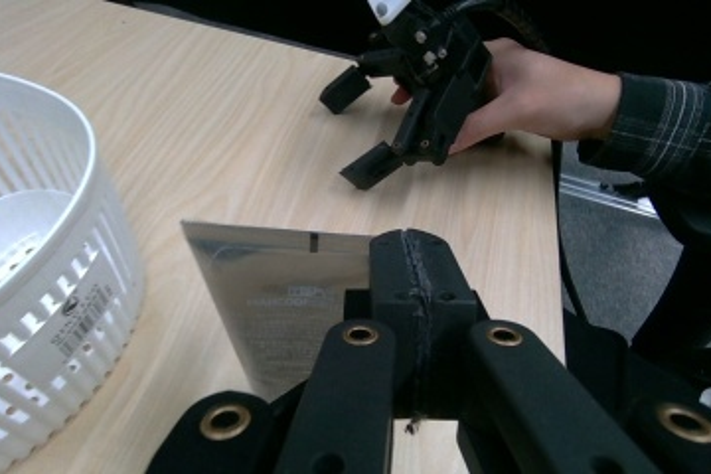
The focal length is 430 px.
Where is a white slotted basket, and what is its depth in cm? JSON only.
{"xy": [46, 275], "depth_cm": 14.6}
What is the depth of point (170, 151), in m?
0.320
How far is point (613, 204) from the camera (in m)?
1.292
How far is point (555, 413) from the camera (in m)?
0.054
